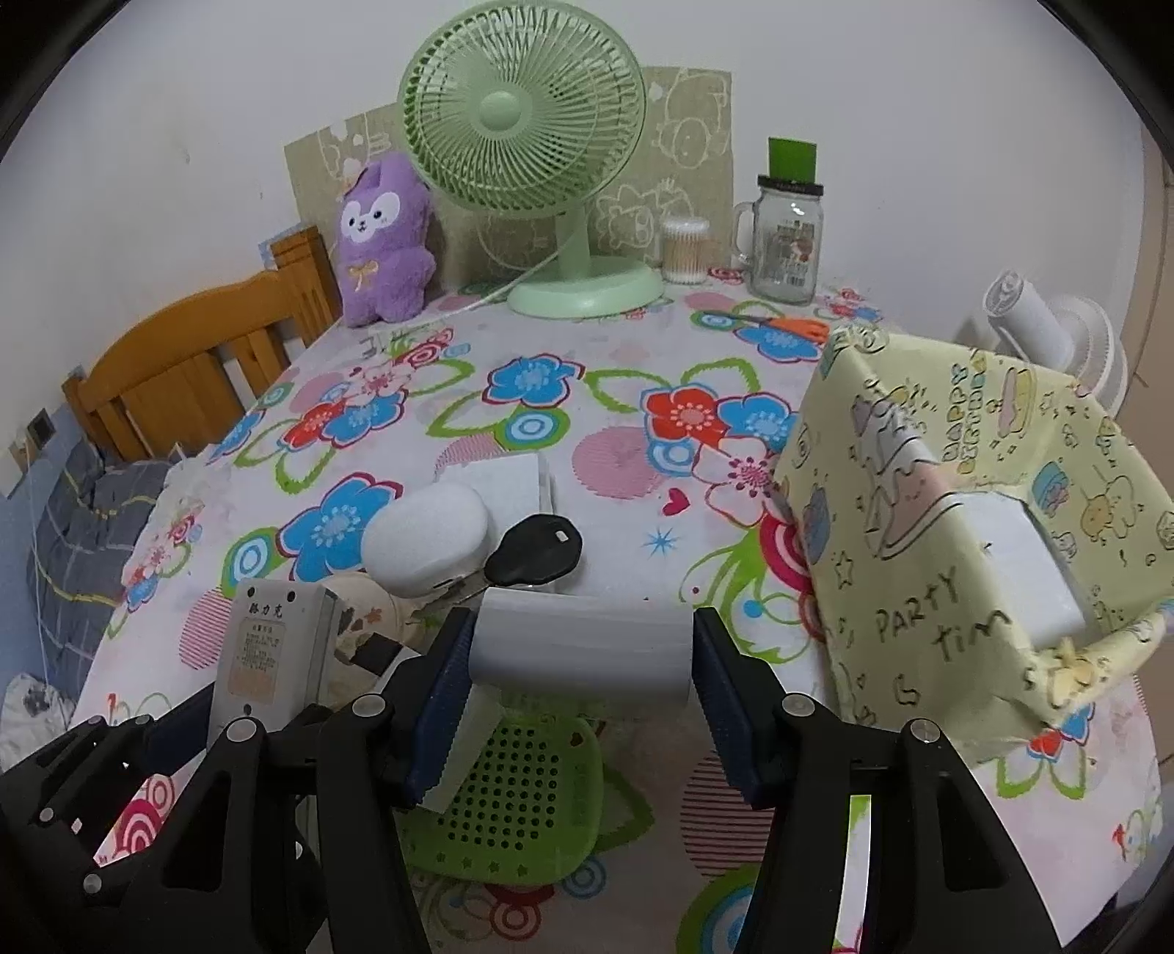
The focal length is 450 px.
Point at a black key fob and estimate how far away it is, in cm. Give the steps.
Position in the image: (534, 549)
Edge pixels: (493, 552), (582, 547)
Span in pixels = sqrt((582 - 493)^2 + (552 - 547)^2) = 89 px
Real span ≈ 3.4 cm
Depth = focal length * real span / span in pixels = 450 * 3.4 / 89 = 17.2 cm
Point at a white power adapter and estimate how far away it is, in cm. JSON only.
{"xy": [584, 646], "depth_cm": 10.5}
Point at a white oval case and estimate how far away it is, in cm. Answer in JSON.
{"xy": [426, 540], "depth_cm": 16.2}
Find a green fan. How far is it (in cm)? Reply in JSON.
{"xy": [525, 147], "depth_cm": 27.1}
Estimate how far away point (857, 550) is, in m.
0.13
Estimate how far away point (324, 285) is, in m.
0.51
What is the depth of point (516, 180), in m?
0.30
